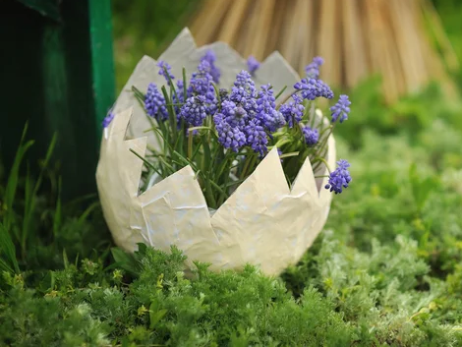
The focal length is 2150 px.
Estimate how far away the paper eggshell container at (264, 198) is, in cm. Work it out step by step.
Opposite edges: (187, 28), (187, 264)
Physical size ≈ 20.1 cm
Size in the image = 264 - 28 = 236 px
Distance = focal length · physical size / size in the image = 2150 · 20.1 / 236 = 183.1 cm
